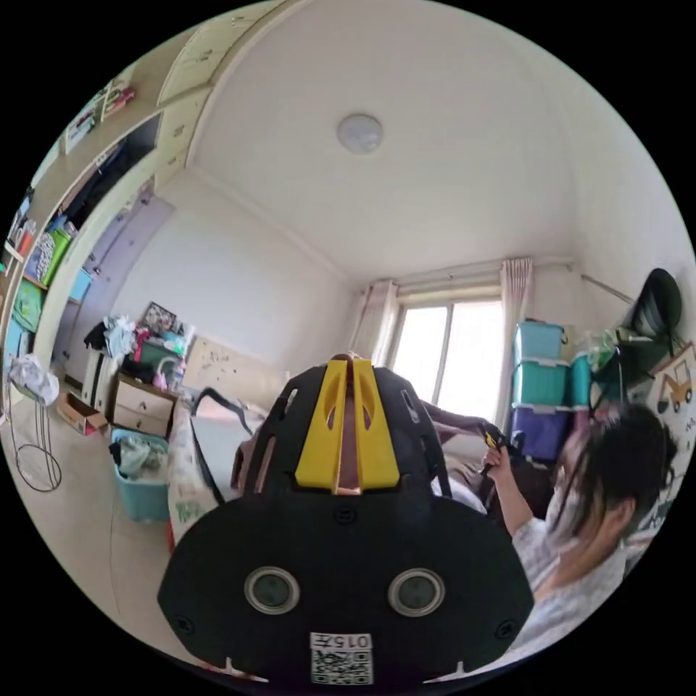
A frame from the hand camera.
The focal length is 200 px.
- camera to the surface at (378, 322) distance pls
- It's about 2998 mm away.
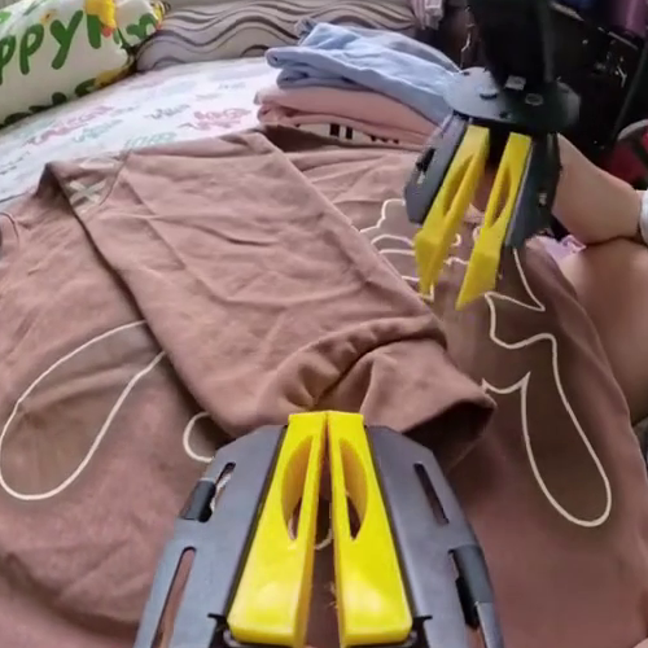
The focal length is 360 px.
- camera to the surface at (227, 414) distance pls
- It's about 195 mm away.
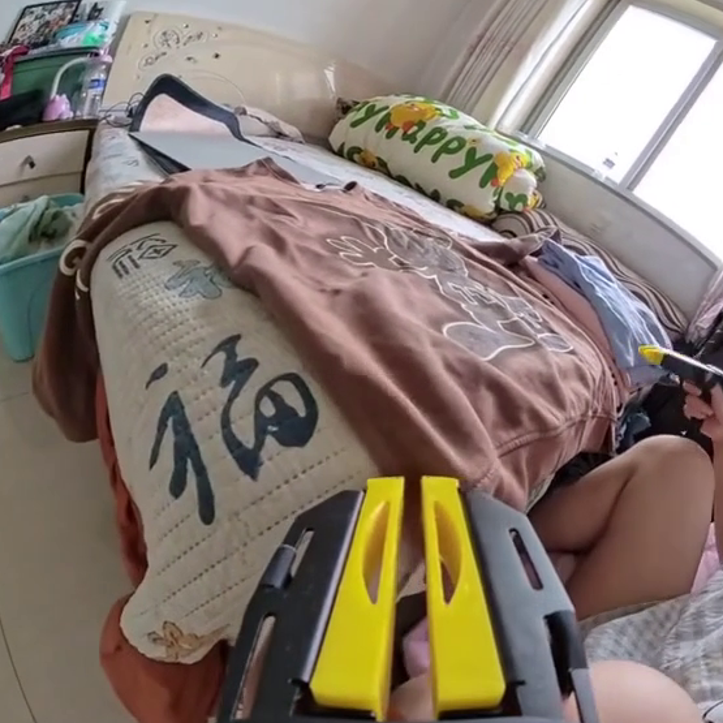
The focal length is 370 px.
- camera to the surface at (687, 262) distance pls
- It's about 1412 mm away.
